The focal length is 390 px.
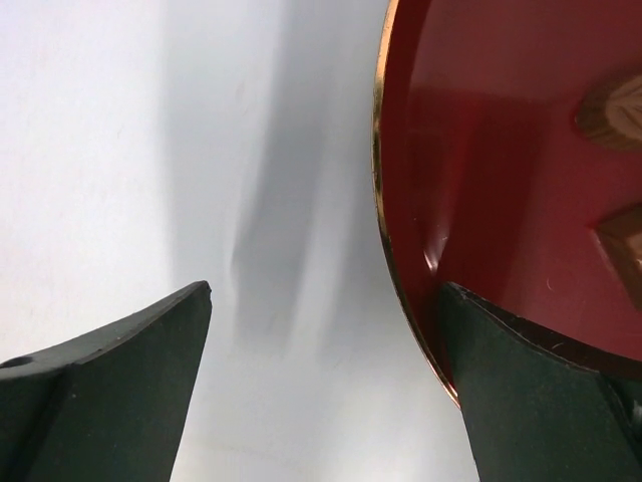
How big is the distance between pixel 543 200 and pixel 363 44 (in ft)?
0.275

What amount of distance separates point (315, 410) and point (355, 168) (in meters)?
0.106

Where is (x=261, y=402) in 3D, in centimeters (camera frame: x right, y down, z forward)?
(-2.9, 7.2, 17.7)

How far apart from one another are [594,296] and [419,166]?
79 millimetres

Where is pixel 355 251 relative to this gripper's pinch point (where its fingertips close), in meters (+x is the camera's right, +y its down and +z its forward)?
(0.013, -0.014, 0.006)

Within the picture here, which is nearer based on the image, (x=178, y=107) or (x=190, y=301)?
(x=190, y=301)

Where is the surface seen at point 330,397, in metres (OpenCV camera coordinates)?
(0.002, 0.067, 0.171)

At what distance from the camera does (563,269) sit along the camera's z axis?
0.454ft

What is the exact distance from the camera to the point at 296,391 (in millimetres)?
173

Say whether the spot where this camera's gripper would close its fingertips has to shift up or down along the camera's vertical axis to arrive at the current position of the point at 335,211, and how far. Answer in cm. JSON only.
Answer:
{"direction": "up", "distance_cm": 2.9}

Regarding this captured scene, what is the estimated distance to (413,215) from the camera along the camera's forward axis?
0.136 metres

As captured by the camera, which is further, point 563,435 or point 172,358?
point 172,358

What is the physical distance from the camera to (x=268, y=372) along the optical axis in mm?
174

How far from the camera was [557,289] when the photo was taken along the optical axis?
0.139 metres

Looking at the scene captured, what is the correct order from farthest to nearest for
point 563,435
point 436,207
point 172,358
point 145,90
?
point 145,90
point 436,207
point 172,358
point 563,435

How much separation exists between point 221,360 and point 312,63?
0.429 feet

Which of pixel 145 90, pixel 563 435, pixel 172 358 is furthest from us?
pixel 145 90

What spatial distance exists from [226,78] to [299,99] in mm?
30

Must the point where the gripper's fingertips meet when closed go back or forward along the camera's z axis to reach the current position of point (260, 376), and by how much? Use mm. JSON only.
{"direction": "forward", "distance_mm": 25}

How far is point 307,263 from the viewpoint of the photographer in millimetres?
160

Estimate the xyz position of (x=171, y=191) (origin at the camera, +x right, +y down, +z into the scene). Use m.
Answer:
(-0.065, -0.022, 0.164)

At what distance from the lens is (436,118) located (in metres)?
0.131

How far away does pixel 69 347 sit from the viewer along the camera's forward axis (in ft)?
0.275

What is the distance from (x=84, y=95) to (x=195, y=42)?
0.179 feet

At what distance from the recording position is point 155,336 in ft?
0.334

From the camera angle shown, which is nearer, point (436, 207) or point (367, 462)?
point (436, 207)

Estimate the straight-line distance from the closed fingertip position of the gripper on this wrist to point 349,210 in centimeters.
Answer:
3.2
